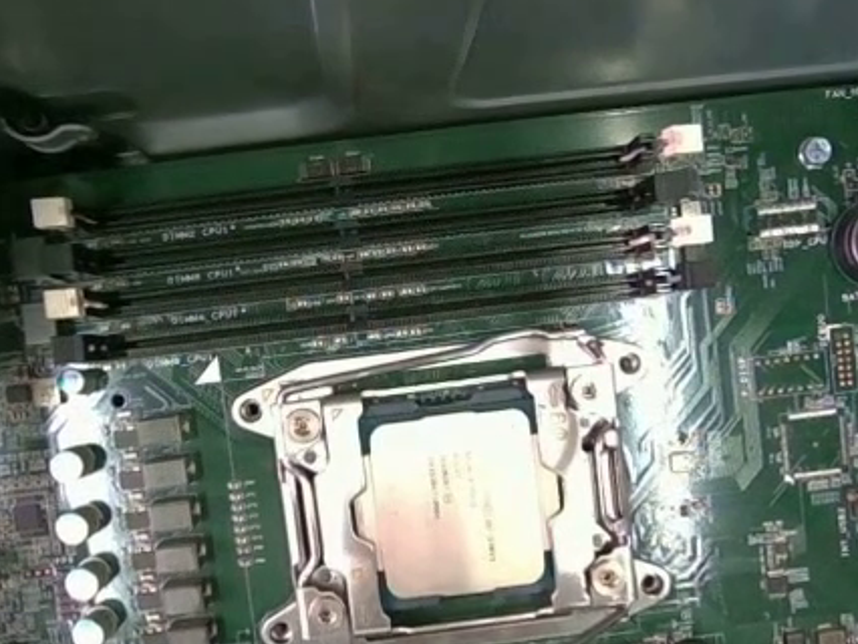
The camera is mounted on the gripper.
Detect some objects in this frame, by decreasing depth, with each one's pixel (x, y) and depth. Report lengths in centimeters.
cylindrical capacitor: [89, 578], 19.0 cm
cylindrical capacitor: [73, 463], 18.9 cm
cylindrical capacitor: [77, 526], 18.9 cm
black memory slot: [633, 157], 18.9 cm
cylindrical capacitor: [73, 381], 18.9 cm

